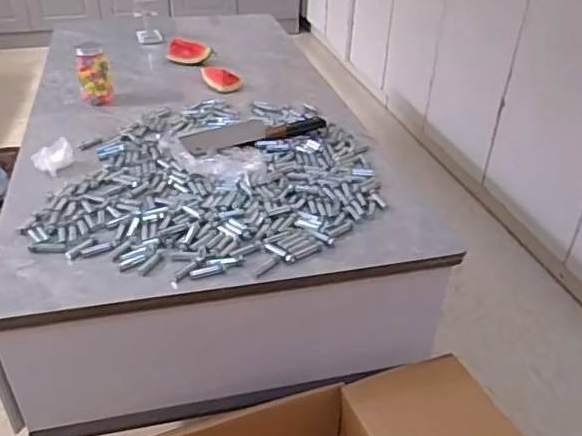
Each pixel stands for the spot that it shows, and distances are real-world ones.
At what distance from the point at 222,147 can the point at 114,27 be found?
87.4 cm

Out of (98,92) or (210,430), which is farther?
(98,92)

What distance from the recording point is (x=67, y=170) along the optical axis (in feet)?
3.40

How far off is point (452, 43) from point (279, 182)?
112.5 centimetres

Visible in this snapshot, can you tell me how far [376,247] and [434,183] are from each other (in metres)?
1.22

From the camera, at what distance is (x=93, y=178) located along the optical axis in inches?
39.47

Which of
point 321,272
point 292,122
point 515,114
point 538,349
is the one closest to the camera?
point 321,272

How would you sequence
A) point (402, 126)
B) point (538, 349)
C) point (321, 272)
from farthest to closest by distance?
point (402, 126), point (538, 349), point (321, 272)

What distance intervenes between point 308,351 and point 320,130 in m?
0.45

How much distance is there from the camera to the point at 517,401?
1.22 m

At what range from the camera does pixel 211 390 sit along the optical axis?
3.415 feet

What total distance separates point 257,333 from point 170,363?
0.537 feet

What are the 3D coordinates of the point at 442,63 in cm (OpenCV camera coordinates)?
(51.2, -52.2, 194.4)

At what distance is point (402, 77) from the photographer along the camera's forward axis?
7.411 feet

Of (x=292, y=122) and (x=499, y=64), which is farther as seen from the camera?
(x=499, y=64)

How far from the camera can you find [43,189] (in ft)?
3.21

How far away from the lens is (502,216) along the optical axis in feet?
5.83

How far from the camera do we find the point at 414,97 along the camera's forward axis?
86.09 inches

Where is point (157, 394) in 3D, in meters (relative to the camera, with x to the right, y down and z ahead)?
(-0.239, 0.316, 1.006)

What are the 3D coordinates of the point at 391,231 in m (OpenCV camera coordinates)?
(0.159, 0.022, 0.901)

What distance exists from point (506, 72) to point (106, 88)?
1059 mm

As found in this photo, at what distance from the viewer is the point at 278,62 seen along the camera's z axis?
1508mm

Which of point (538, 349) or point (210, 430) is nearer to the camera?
point (210, 430)
